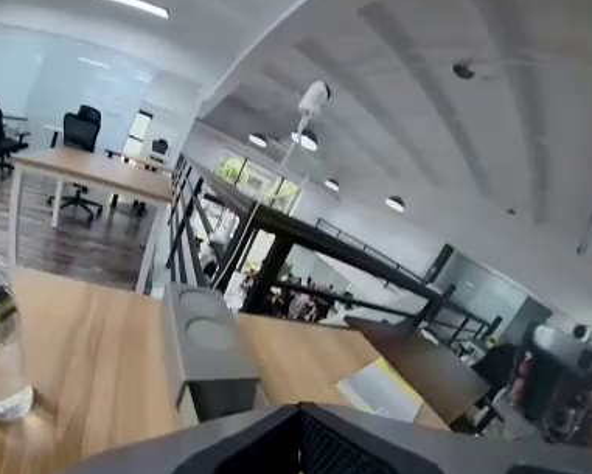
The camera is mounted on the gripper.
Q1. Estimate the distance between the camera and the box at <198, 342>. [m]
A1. 0.307 metres

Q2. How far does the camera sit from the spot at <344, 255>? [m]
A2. 0.917 metres

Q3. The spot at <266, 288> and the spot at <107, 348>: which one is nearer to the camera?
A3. The spot at <107, 348>

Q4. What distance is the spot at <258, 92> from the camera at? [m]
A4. 5.673 metres

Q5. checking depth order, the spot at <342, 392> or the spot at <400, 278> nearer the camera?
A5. The spot at <342, 392>

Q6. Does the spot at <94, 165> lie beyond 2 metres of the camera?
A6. No

